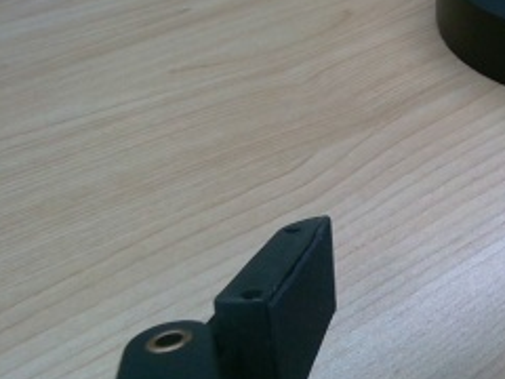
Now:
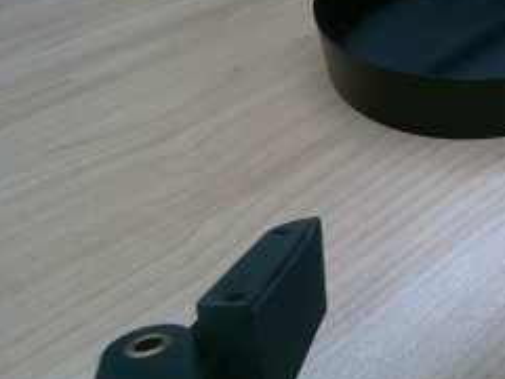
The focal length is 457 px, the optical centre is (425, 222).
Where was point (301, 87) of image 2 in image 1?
[410, 36]
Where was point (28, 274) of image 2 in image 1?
[158, 178]
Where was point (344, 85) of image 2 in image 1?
[453, 36]
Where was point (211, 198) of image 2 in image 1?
[324, 129]
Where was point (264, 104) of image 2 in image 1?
[373, 48]
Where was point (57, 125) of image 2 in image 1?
[179, 48]
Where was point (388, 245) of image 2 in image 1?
[497, 191]
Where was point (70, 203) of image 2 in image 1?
[193, 119]
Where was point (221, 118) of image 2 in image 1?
[333, 57]
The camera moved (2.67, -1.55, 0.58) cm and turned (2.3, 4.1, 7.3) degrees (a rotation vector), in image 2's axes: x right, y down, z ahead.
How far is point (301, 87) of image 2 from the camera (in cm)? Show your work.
Match in image 1: (410, 36)
Lens distortion: small
Corrected for the turn = (410, 36) rotated by (-2.3, -4.1, -7.3) degrees = (355, 61)
Parallax in x = 355 − 301 = 54 px
Pixels from centre = 355 − 425 = -70 px
Depth = (focal length × move right − pixels from centre × move ahead) / parallax = (457 × 2.67 − (-70) × 0.58) / 54 = (1220.19 − (-40.6)) / 54 = 1260.79 / 54 = 23.3 cm
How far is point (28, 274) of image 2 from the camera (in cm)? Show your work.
Match in image 1: (158, 178)
Lens distortion: small
Corrected for the turn = (158, 178) rotated by (-2.3, -4.1, -7.3) degrees = (110, 233)
Parallax in x = 110 − 28 = 82 px
Pixels from centre = 110 − 425 = -315 px
Depth = (focal length × move right − pixels from centre × move ahead) / parallax = (457 × 2.67 − (-315) × 0.58) / 82 = (1220.19 − (-182.7)) / 82 = 1402.89 / 82 = 17.1 cm
